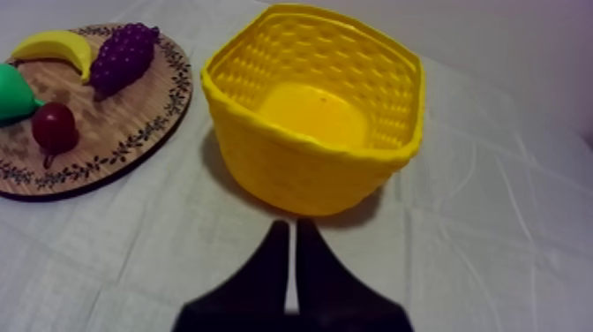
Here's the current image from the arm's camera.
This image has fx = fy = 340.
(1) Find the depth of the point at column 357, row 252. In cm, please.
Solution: 30.4cm.
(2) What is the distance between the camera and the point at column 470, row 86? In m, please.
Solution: 0.593m.
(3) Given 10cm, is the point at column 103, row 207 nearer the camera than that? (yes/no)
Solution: No.
